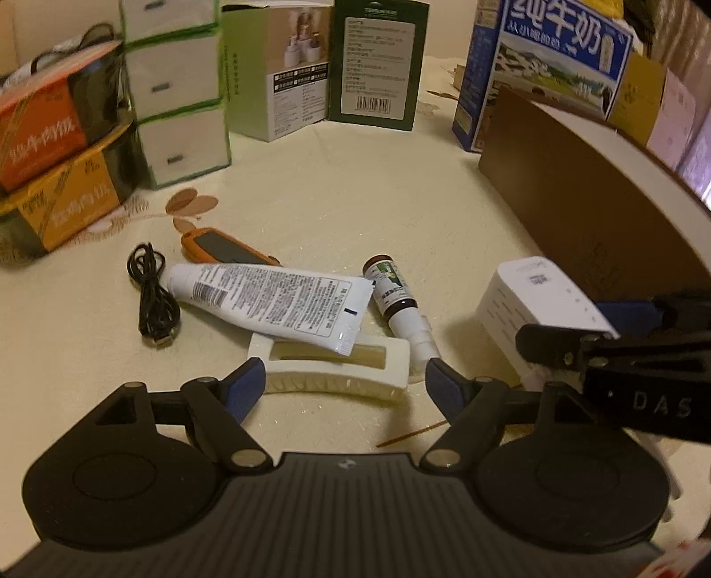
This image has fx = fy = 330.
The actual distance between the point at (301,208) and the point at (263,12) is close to 24.2 centimeters.
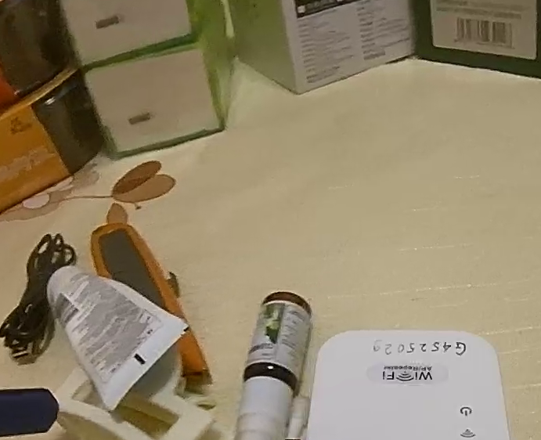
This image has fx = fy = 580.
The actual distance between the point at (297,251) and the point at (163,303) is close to 8.0 centimeters.
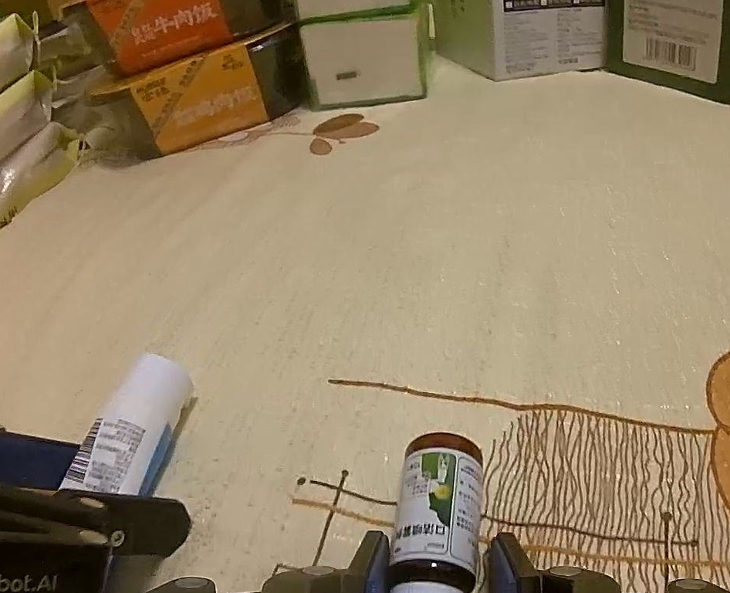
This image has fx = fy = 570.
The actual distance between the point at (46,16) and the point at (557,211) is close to 66.1 centimeters.
